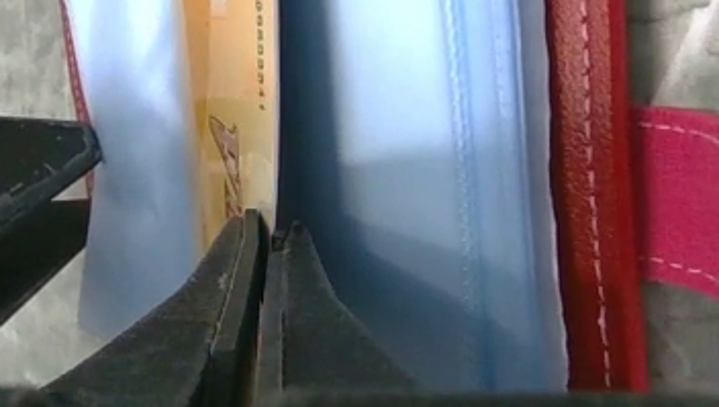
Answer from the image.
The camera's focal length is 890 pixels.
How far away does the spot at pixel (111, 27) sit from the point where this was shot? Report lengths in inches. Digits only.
7.6

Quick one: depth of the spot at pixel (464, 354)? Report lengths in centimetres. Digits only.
12.6

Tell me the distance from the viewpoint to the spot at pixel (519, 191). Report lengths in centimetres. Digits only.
11.4

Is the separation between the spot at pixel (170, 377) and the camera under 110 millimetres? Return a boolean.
True

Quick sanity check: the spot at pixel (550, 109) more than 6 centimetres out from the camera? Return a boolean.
True

